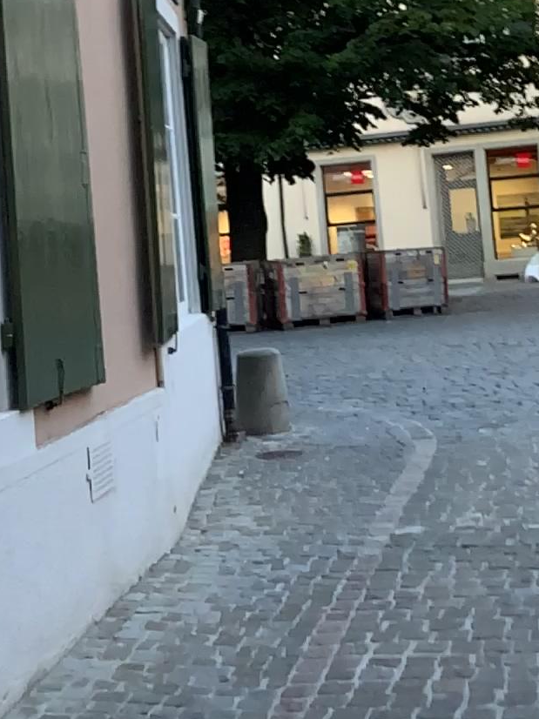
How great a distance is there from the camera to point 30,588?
4.29 m

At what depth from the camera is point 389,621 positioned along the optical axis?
177 inches

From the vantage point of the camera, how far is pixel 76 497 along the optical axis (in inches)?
185

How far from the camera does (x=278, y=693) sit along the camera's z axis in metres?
4.00
